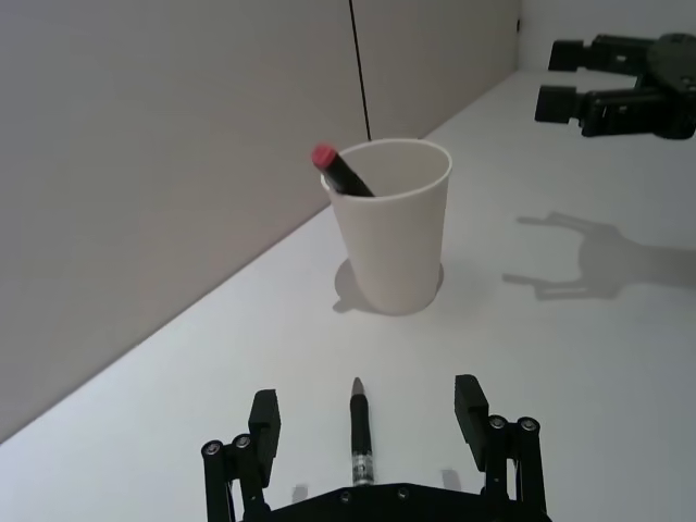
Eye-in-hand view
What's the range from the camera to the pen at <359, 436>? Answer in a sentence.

Seen from the camera, the pen at <359, 436> lies at a depth of 258 millimeters.

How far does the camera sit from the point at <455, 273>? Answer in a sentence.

The distance from the camera to the point at <455, 273> is 372 millimeters.

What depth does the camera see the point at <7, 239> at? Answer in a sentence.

The point at <7, 239> sits 256 millimeters from the camera.

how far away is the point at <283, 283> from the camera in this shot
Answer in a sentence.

The point at <283, 283> appears at a camera distance of 390 millimeters.

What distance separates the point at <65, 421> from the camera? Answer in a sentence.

The camera sees the point at <65, 421> at a depth of 303 millimeters.

